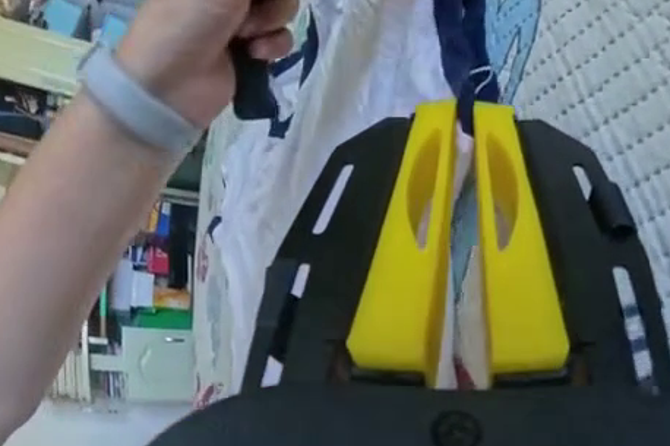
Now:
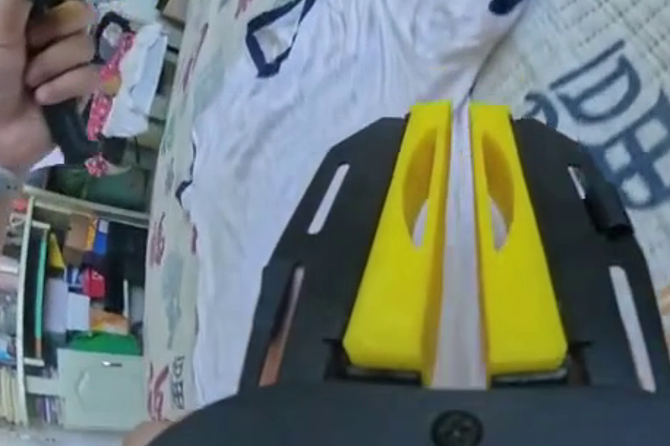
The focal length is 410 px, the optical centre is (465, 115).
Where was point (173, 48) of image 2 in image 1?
hidden
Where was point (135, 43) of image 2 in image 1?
hidden
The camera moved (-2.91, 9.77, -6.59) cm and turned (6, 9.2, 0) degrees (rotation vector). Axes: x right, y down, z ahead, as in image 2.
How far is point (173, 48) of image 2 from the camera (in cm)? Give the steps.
Match in image 1: hidden, so can't triangulate
Depth ~ 161.7 cm
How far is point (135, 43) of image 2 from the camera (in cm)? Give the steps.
Match in image 1: hidden, so can't triangulate
Depth ~ 112.8 cm
